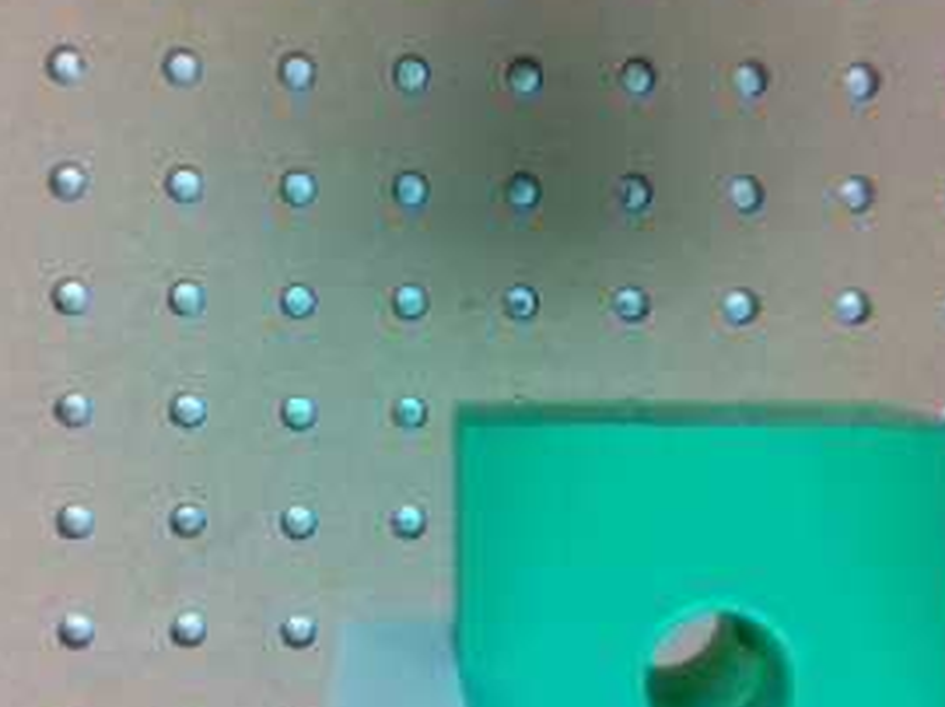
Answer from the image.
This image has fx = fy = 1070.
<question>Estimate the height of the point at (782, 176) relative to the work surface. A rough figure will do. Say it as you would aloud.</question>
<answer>Zero inches.</answer>
